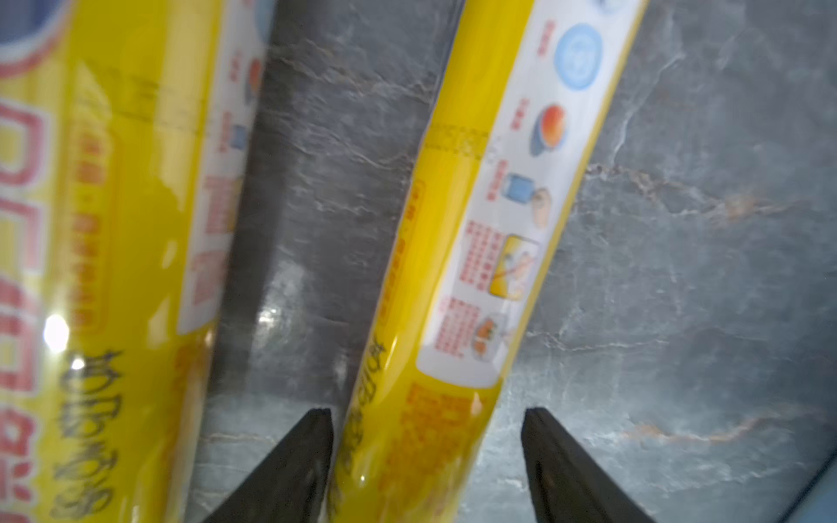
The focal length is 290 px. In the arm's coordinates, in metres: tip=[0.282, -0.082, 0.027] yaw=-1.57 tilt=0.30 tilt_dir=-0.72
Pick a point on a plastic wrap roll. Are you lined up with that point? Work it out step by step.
Plastic wrap roll: pixel (539, 55)
Spot straight below the gripper: (420, 423)
Error right in the picture ≈ 0.020 m
Error up in the picture ≈ 0.095 m
Picture right, in the arm's axes = (cos(yaw), sin(yaw)) = (cos(-1.57), sin(-1.57)) = (0.001, -1.000)
Picture up, in the arm's axes = (-sin(yaw), cos(yaw)) = (1.000, 0.001)
Move = error right * picture right + error up * picture up = 0.020 * (0.001, -1.000) + 0.095 * (1.000, 0.001) = (0.095, -0.020) m
Target = tip + move = (0.282, -0.082) + (0.095, -0.020) = (0.377, -0.102) m
Distance to move = sqrt(0.095^2 + (-0.020)^2) = 0.097 m
Lined up (within 0.02 m)? 0.097 >= 0.02, so no
